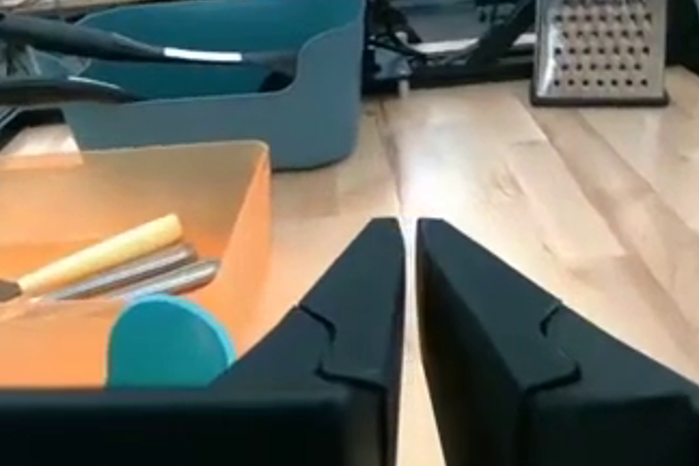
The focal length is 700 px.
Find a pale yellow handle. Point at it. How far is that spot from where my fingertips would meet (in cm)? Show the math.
Where the fingertips would meet: pixel (411, 256), depth ≈ 11.0 cm
Pale yellow handle: pixel (156, 234), depth ≈ 47.6 cm
Ahead = object depth - fingertip depth = 47.6 - 11.0 = 36.6 cm
Right of the fingertips ≈ -14.0 cm
Down from the fingertips ≈ 4.9 cm
Total distance = sqrt(ahead^2 + right^2 + down^2) = sqrt(36.6^2 + (-14.0)^2 + 4.9^2) = 39.5 cm
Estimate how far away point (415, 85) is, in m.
0.793
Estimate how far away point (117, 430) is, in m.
0.035
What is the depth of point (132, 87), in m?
0.642
